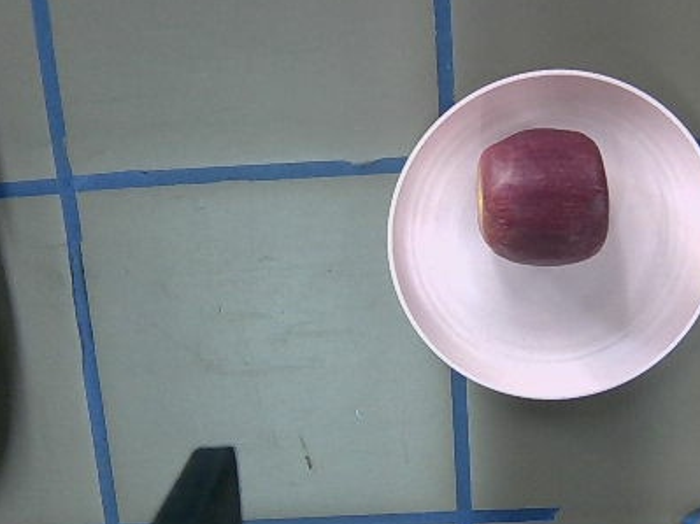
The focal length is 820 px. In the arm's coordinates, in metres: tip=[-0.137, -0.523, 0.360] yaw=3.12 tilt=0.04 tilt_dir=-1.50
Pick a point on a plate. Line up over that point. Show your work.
Plate: at (537, 332)
Spot straight below the gripper: (458, 235)
Gap right in the image ≈ 0.049 m
Gap up in the image ≈ -0.063 m
Image right, in the arm's axes = (cos(yaw), sin(yaw)) = (cos(3.12), sin(3.12)) = (-1.000, 0.022)
Image up, in the arm's axes = (-sin(yaw), cos(yaw)) = (-0.022, -1.000)
Move = gap right × image right + gap up × image up = 0.049 × (-1.000, 0.022) + (-0.063) × (-0.022, -1.000) = (-0.048, 0.064) m
New position = tip + move = (-0.137, -0.523) + (-0.048, 0.064) = (-0.185, -0.459) m
Distance to move = √((-0.048)² + 0.064²) = 0.080 m
Lined up before the move (within 0.02 m)? 0.080 ≥ 0.02, so no
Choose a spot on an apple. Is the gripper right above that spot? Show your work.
Apple: at (541, 177)
Spot straight below the gripper: (458, 235)
Gap right in the image ≈ 0.042 m
Gap up in the image ≈ 0.039 m
Image right, in the arm's axes = (cos(yaw), sin(yaw)) = (cos(3.12), sin(3.12)) = (-1.000, 0.022)
Image up, in the arm's axes = (-sin(yaw), cos(yaw)) = (-0.022, -1.000)
Move = gap right × image right + gap up × image up = 0.042 × (-1.000, 0.022) + 0.039 × (-0.022, -1.000) = (-0.043, -0.038) m
New position = tip + move = (-0.137, -0.523) + (-0.043, -0.038) = (-0.180, -0.561) m
Distance to move = √((-0.043)² + (-0.038)²) = 0.057 m
Lined up (within 0.02 m)? 0.057 ≥ 0.02, so no
